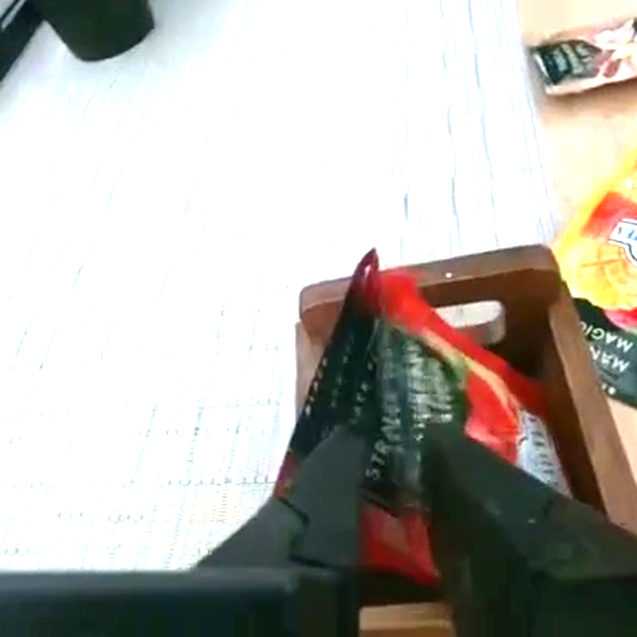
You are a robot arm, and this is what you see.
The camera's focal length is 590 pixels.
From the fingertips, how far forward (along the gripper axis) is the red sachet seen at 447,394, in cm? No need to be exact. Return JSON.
{"answer_cm": 3}
